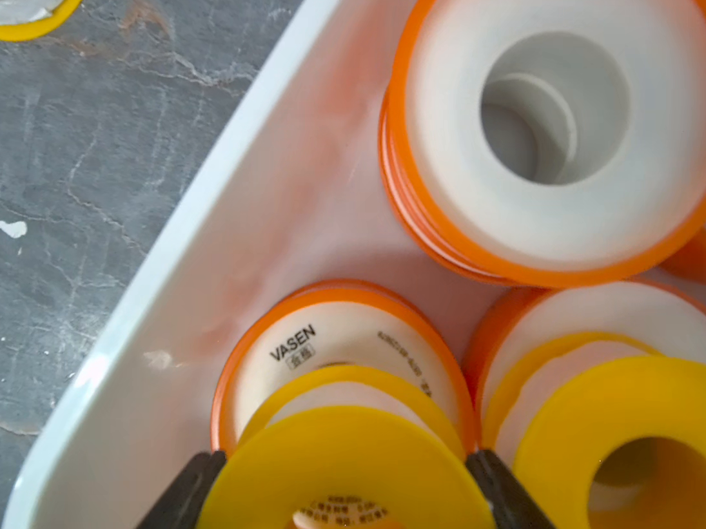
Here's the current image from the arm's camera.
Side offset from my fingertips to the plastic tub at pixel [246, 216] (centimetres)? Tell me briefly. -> About 2.3 centimeters left.
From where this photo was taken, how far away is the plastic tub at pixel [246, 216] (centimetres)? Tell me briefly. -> That's 9.7 centimeters.
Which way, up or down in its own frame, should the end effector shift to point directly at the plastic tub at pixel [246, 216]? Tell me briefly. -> Move up.
